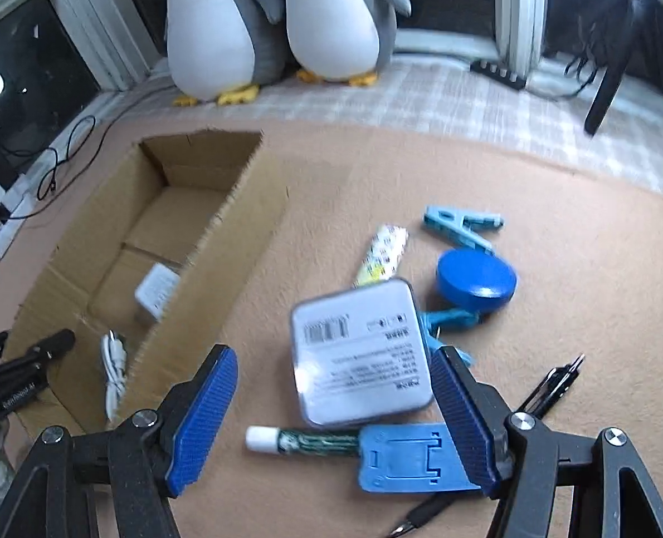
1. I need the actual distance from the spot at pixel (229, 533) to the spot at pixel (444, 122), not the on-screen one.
36.8 cm.
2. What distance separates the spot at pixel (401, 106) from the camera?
31.8 cm.
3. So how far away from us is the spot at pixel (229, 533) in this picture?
15.3 cm.
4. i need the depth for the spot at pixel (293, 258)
24.4 cm.
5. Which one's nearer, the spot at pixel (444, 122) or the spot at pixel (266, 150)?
The spot at pixel (266, 150).
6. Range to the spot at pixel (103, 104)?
54.5 cm.
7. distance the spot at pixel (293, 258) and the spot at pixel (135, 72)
63.2 cm.
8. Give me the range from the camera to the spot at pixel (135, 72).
54.6 cm.
